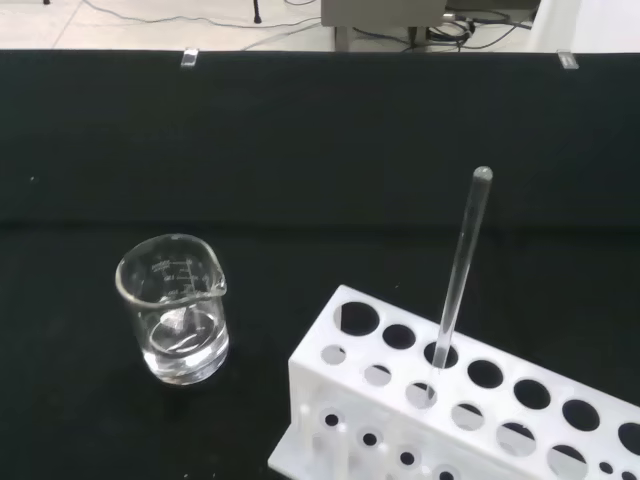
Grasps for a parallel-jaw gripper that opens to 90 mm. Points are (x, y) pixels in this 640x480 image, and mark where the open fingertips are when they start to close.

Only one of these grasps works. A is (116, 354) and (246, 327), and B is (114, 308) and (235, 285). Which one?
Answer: B

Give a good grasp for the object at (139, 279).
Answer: [[108, 311], [235, 278]]

